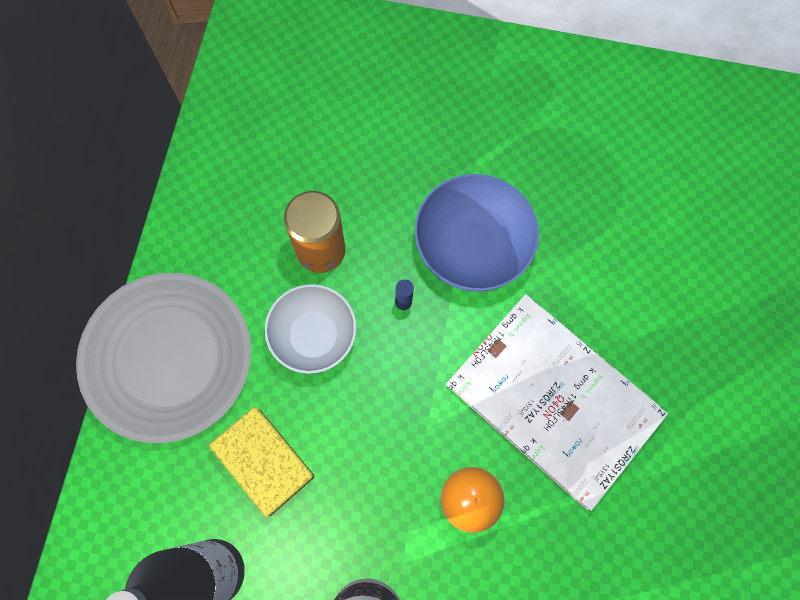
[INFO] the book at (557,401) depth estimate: 88.8cm
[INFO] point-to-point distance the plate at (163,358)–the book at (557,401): 49.9cm
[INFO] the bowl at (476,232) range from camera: 95.9cm
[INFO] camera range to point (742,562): 85.6cm
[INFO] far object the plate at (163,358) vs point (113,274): point (113,274)
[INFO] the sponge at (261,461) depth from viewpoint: 84.9cm
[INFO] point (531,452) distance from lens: 87.1cm
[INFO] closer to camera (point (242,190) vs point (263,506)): point (263,506)
